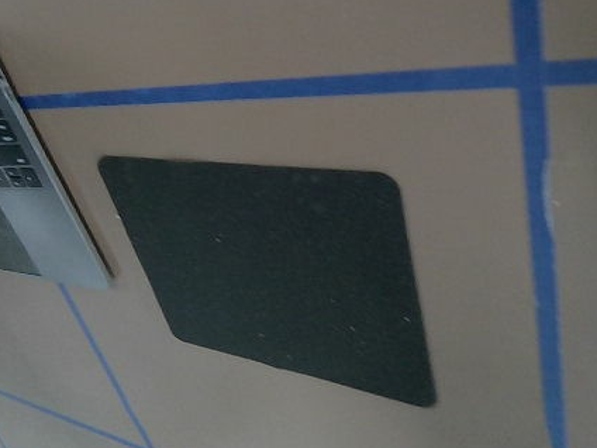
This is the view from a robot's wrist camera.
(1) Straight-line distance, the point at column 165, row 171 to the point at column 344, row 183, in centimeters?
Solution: About 11.7 centimeters
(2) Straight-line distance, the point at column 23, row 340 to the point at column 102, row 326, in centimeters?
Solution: About 13.7 centimeters
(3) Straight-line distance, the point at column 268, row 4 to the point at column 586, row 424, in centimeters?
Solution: About 28.4 centimeters
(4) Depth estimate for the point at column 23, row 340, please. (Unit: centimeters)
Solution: About 62.2 centimeters
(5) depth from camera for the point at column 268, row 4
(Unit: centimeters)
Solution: About 29.3 centimeters
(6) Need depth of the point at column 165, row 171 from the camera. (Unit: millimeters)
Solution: About 390 millimeters
